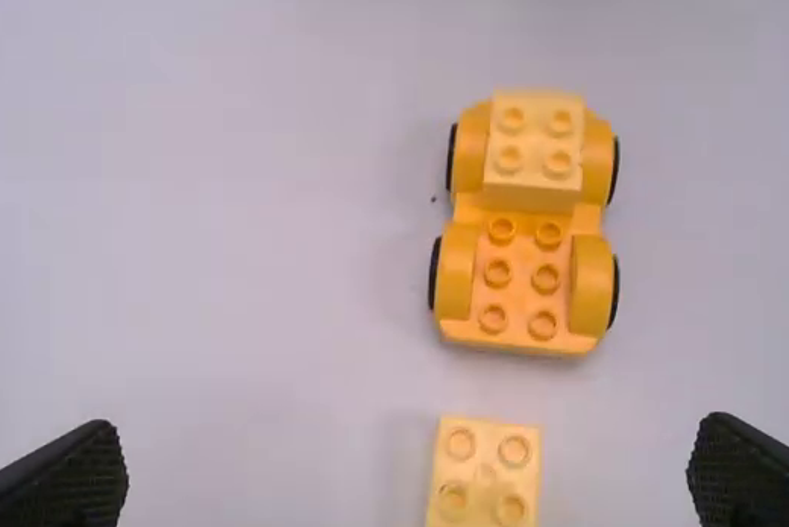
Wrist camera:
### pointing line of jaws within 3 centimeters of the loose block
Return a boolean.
false

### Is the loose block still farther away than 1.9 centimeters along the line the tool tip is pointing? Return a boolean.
true

